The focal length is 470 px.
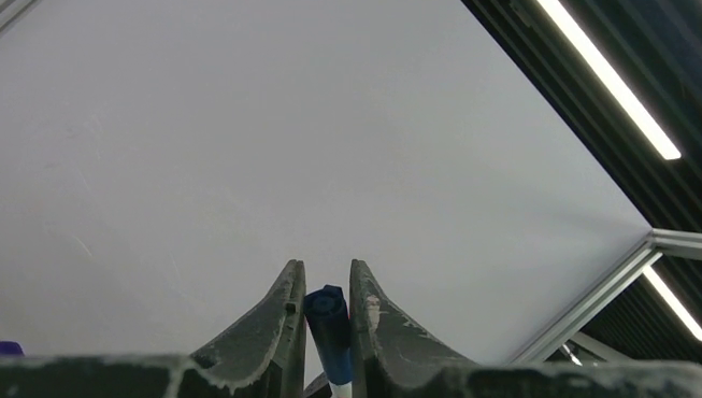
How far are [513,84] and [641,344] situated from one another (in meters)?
4.088

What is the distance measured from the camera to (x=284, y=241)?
78.5 centimetres

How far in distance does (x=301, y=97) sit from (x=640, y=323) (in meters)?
4.042

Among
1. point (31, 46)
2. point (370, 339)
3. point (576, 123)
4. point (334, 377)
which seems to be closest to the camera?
point (370, 339)

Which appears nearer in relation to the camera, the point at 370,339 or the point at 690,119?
the point at 370,339

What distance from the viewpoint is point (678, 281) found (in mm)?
3126

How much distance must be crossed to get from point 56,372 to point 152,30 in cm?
85.2

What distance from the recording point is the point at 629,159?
2.606 meters

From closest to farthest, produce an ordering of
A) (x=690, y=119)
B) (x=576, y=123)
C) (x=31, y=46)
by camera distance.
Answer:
(x=31, y=46)
(x=690, y=119)
(x=576, y=123)

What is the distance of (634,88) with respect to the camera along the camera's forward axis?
2274 mm

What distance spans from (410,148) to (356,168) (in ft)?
0.320

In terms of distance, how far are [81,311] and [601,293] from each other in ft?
2.917

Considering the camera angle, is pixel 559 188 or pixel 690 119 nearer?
pixel 559 188

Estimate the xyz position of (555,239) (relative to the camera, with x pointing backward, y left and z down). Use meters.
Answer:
(-0.817, -0.354, 0.071)

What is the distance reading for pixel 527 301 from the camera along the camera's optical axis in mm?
815

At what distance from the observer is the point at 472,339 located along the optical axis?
80.9cm

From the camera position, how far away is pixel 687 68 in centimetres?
199.2

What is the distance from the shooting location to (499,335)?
81.2cm

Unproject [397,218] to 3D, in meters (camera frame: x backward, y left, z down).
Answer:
(-0.798, -0.078, 0.034)

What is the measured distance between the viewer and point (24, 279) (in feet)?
2.468

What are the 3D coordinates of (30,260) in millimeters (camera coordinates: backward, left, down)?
(-754, 540, 104)

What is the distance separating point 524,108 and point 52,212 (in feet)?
2.695
